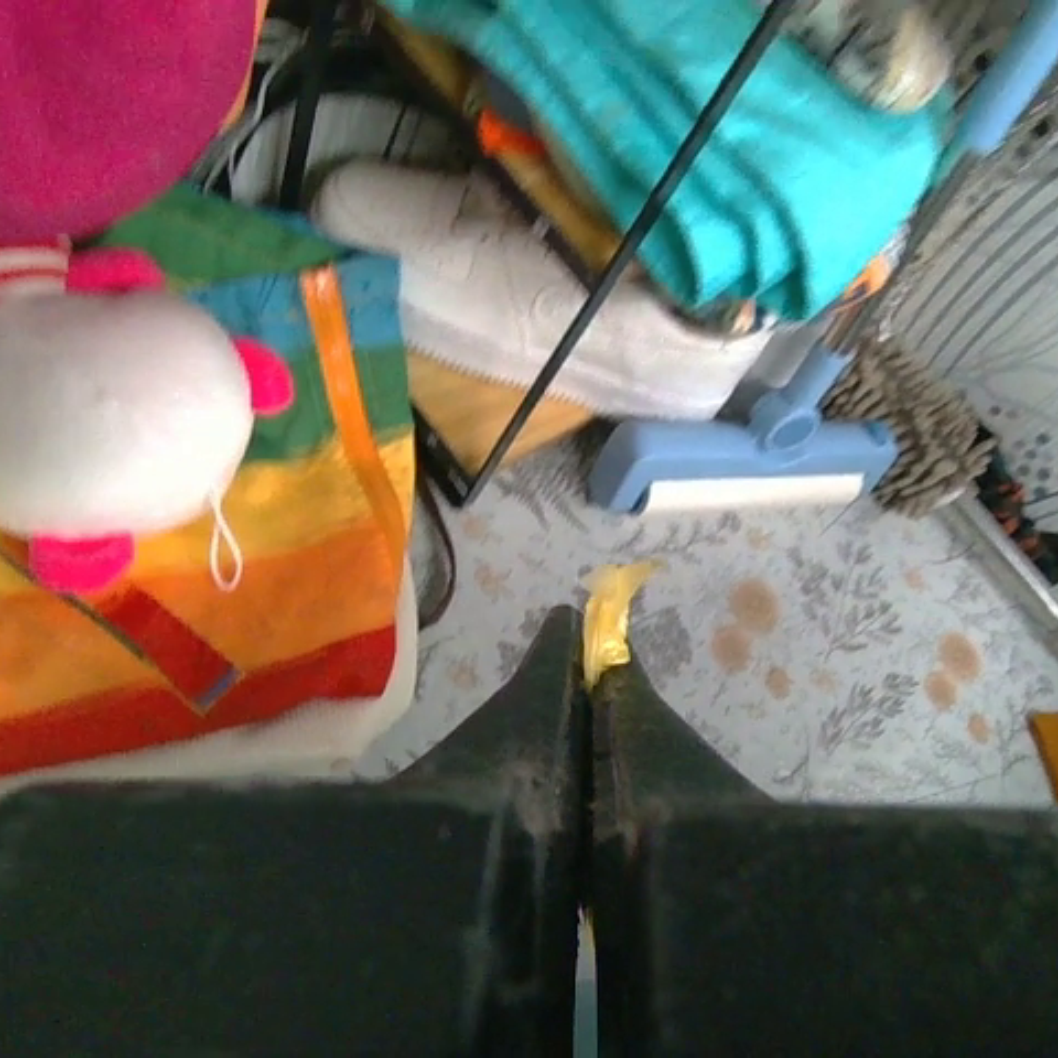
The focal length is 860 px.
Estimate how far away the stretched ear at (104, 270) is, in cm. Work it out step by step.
Actual span ≈ 3.8 cm
Endpoints: (69, 270), (159, 270)
Span in pixels = 159 - 69 = 90 px
Distance = focal length * actual span / span in pixels = 860 * 3.8 / 90 = 36.3 cm
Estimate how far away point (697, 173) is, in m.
0.352
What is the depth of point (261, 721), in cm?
37.7
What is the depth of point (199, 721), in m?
0.362
